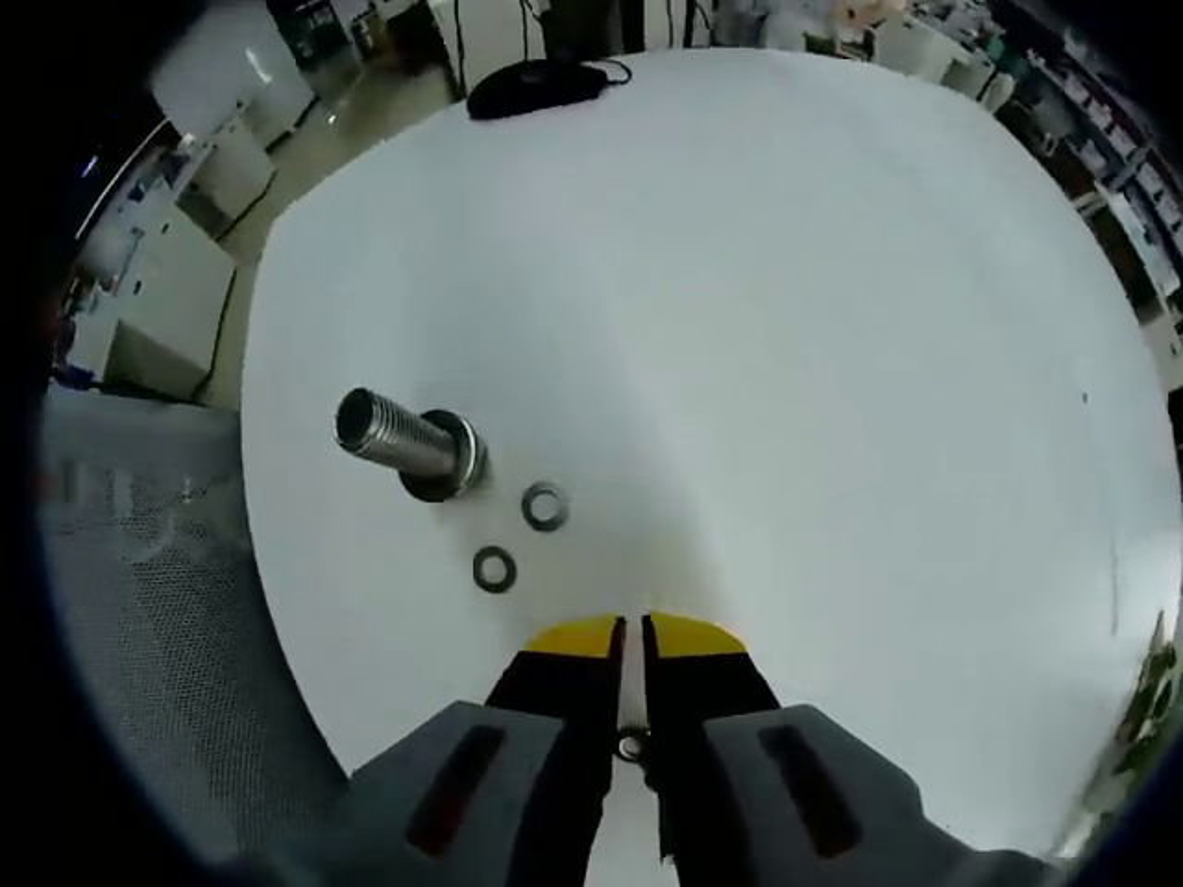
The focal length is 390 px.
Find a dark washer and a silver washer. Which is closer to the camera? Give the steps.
Dark washer: pixel (634, 747), depth: about 12.3 cm
Silver washer: pixel (544, 507), depth: about 14.8 cm
Compare the depths: 12.3 < 14.8
Closer to the camera: dark washer
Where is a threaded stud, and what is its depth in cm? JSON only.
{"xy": [390, 438], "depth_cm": 9.6}
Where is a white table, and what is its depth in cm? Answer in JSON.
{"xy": [830, 333], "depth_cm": 16.1}
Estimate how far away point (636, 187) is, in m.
0.186
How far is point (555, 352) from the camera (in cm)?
16.3
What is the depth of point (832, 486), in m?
0.145
